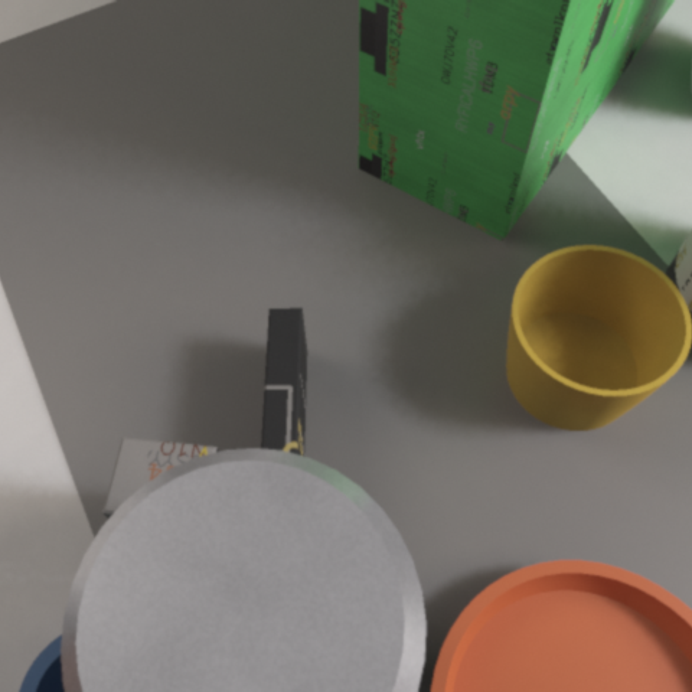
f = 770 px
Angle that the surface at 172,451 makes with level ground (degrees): 2
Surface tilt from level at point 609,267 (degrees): 85
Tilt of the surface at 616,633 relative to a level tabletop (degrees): 0
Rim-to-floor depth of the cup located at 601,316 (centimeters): 3.5
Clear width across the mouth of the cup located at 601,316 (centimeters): 5.3
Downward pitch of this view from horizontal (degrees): 62
